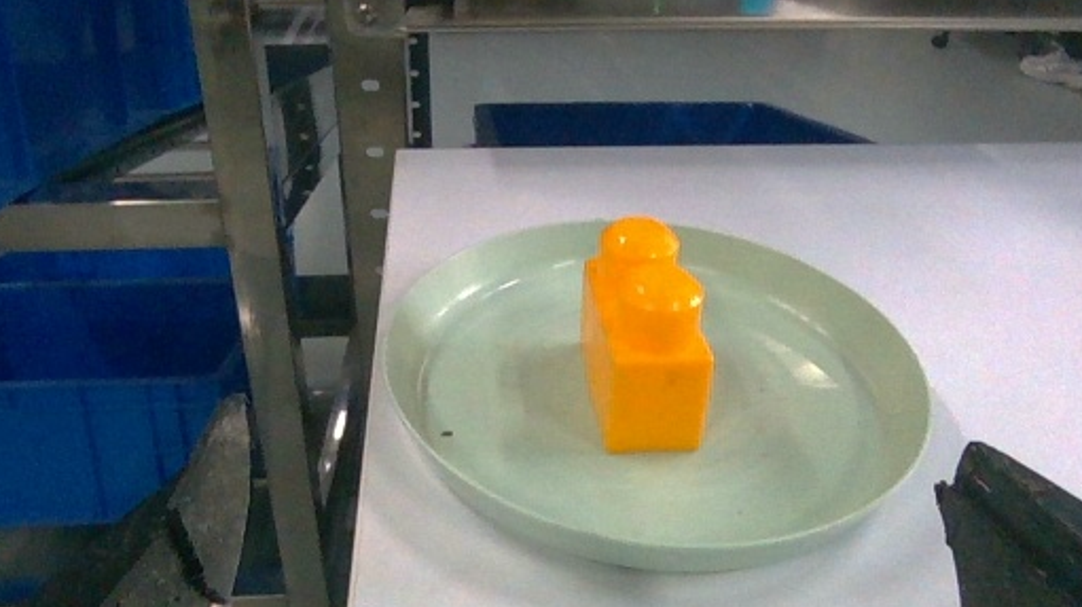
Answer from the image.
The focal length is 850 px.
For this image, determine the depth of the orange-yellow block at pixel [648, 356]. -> Looking through the camera, the orange-yellow block at pixel [648, 356] is about 25.8 centimeters away.
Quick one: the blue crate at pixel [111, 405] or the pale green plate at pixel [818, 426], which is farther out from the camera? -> Ranking the pale green plate at pixel [818, 426] and the blue crate at pixel [111, 405] by depth, the farther comes out as the blue crate.
